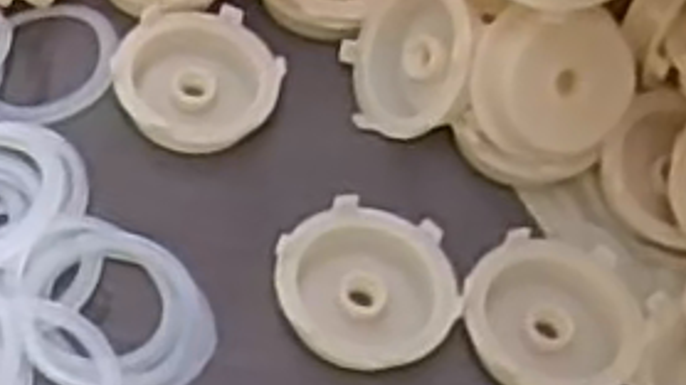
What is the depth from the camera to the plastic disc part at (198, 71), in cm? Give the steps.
Edge pixels: (110, 71), (287, 71)
Real size parallel to the image plane: about 5.9 cm
Size in pixels = 287 - 110 = 177 px
Focal length: about 1410 px
Depth = focal length * real size / size in pixels = 1410 * 5.9 / 177 = 47.0 cm
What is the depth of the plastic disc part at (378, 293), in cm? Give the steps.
Edge pixels: (273, 285), (459, 285)
Real size parallel to the image plane: about 5.7 cm
Size in pixels = 459 - 273 = 186 px
Depth = focal length * real size / size in pixels = 1410 * 5.7 / 186 = 43.2 cm
